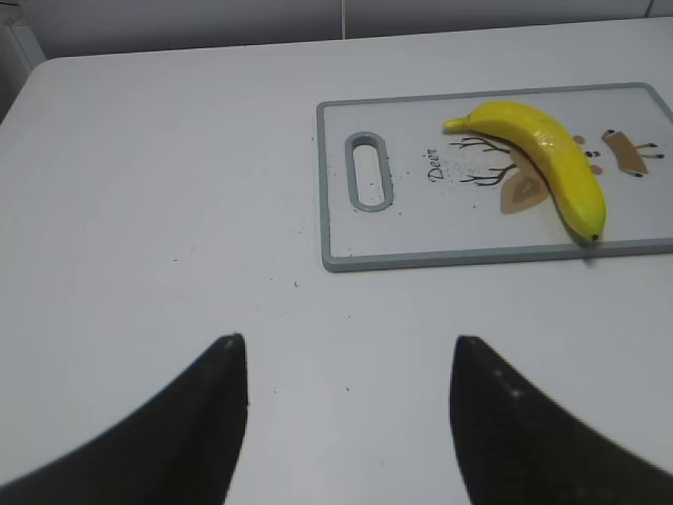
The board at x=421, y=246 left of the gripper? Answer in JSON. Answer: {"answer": false}
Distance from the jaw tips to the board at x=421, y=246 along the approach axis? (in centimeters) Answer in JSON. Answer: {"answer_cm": 29.5}
